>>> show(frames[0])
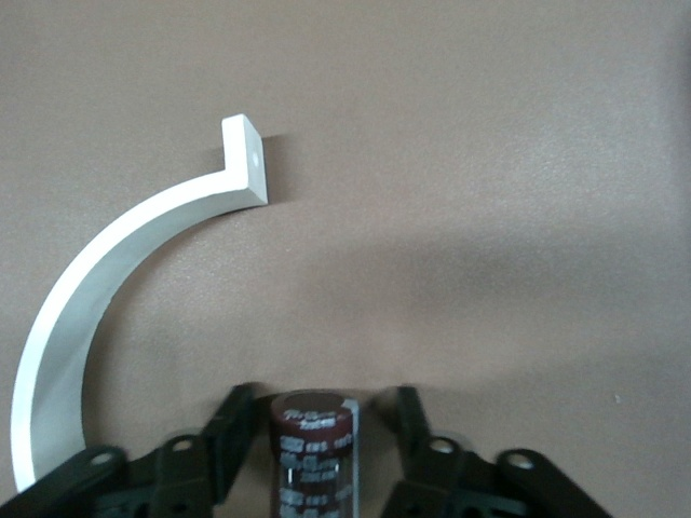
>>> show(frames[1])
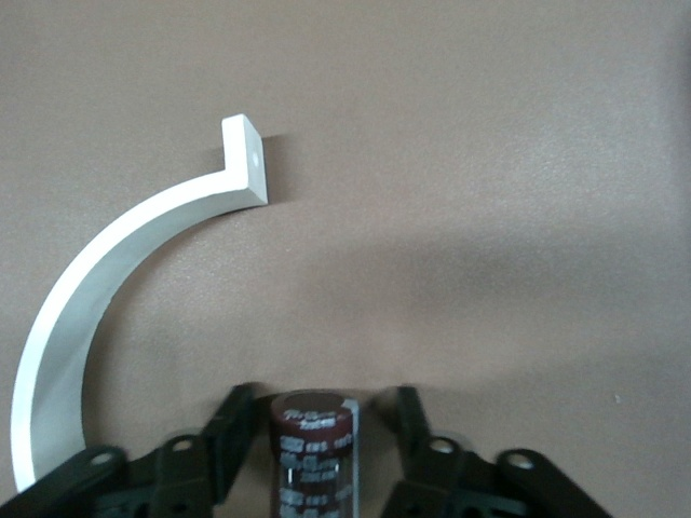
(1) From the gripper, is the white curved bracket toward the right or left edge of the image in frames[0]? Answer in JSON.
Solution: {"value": "left"}
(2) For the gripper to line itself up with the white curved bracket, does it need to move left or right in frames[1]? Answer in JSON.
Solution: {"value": "left"}
